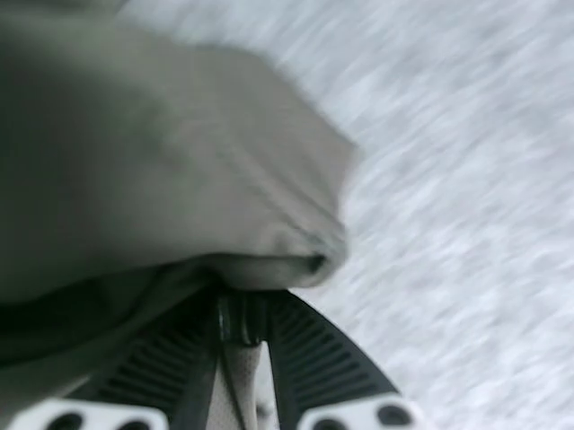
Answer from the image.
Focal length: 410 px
The estimated depth of the surface at column 307, row 334 from the camera is 4 inches.
Measured from the camera, the surface at column 341, row 207 is 4 inches away.
Along the camera's viewing axis, the surface at column 210, row 337 is 4 inches out.
Along the camera's viewing axis, the surface at column 258, row 385 is 5 inches out.
The depth at the surface at column 481, row 122 is 4 inches.
The photo places the surface at column 541, row 225 at a depth of 5 inches.
The distance between the camera and the surface at column 368, row 87 comes out to 4 inches.
